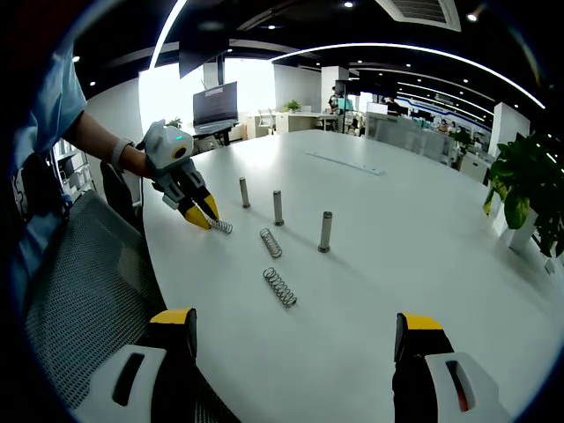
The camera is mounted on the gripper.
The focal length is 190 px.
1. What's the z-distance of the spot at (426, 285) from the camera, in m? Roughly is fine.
0.19
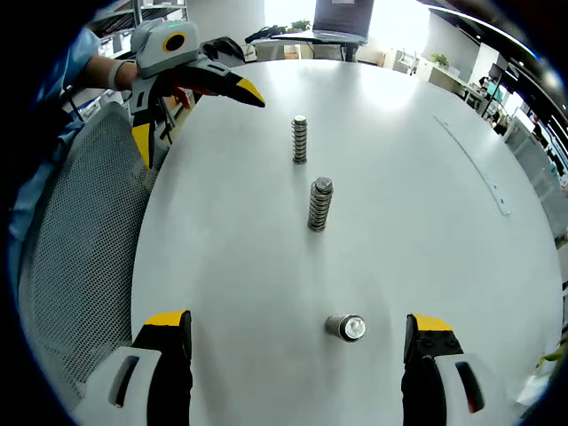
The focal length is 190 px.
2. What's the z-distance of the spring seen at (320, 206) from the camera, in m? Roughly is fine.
0.14
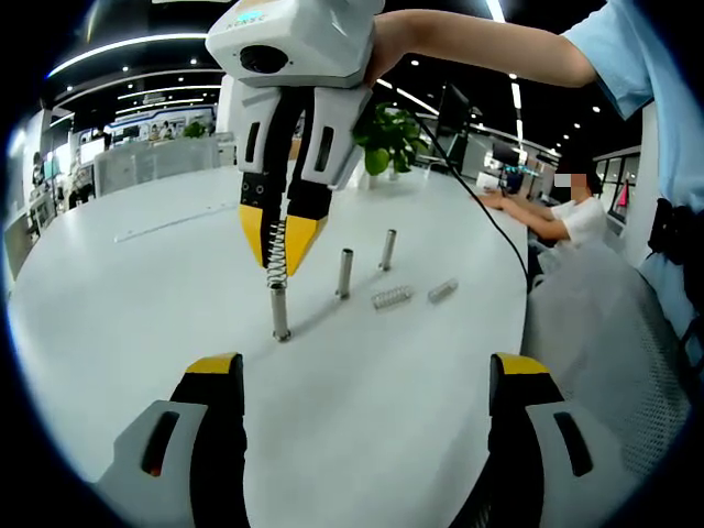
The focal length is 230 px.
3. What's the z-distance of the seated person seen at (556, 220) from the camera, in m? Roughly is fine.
0.74
